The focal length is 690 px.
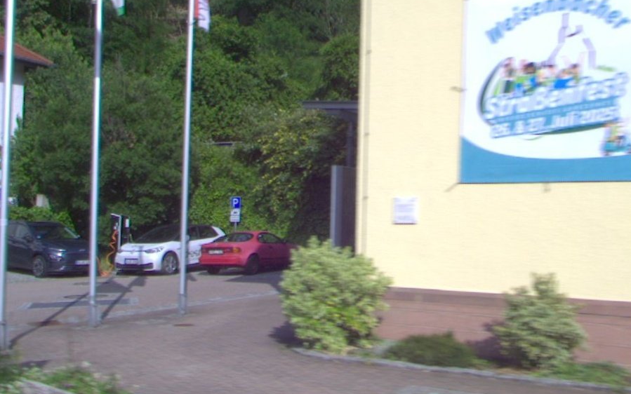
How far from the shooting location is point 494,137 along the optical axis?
7.41 meters

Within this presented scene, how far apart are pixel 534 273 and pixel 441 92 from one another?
2238 millimetres

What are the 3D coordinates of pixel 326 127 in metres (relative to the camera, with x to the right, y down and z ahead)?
(0.43, -2.33, 24.15)

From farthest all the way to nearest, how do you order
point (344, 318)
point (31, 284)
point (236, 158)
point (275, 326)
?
point (236, 158)
point (31, 284)
point (275, 326)
point (344, 318)

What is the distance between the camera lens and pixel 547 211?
277 inches

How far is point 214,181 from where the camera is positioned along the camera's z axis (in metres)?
26.7

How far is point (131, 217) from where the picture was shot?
80.9 ft

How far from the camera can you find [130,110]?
24.6 m

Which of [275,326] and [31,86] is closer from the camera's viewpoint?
[275,326]

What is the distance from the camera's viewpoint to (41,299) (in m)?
14.7

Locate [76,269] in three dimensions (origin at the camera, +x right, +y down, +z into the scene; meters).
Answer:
(-7.02, 2.08, 21.01)

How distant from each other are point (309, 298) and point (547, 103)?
3.29 metres

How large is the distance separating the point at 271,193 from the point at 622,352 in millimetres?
19456

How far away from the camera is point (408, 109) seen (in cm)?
807

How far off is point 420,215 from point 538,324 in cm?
209

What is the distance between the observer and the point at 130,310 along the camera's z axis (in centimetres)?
1273

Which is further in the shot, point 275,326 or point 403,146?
point 275,326

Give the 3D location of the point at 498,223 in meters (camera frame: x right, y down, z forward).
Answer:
(2.00, 0.28, 7.35)

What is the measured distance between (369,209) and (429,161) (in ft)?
3.12

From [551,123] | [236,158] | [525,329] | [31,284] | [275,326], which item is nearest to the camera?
[525,329]

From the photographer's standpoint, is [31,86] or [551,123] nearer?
[551,123]

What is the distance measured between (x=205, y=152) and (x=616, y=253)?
22.8m

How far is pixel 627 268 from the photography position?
656 centimetres
